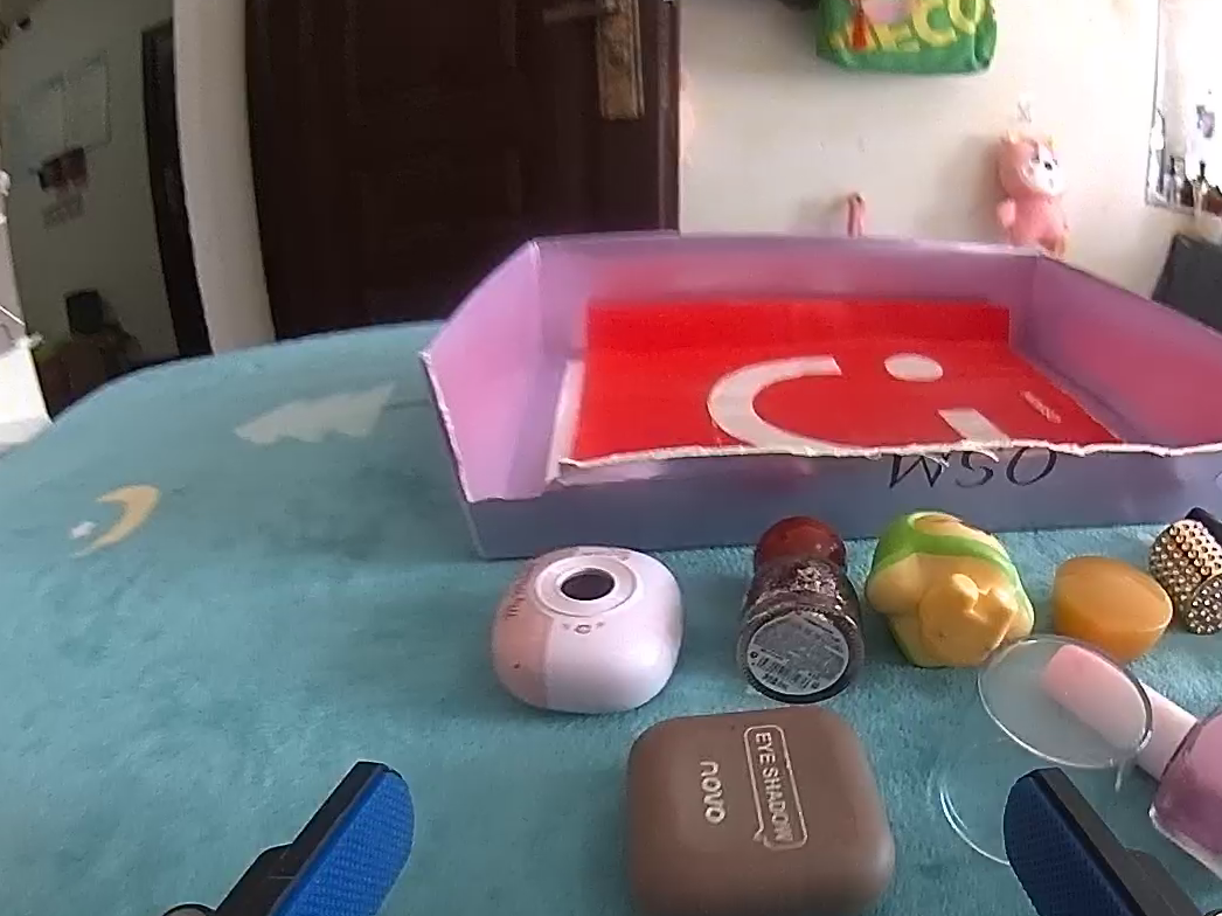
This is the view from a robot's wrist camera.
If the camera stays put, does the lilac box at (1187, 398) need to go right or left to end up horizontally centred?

left

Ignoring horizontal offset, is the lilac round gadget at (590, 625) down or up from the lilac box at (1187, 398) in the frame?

down

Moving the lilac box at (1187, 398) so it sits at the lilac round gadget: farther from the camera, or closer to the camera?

closer

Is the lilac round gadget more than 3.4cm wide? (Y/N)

Y

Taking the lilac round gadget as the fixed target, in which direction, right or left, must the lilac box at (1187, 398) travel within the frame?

left

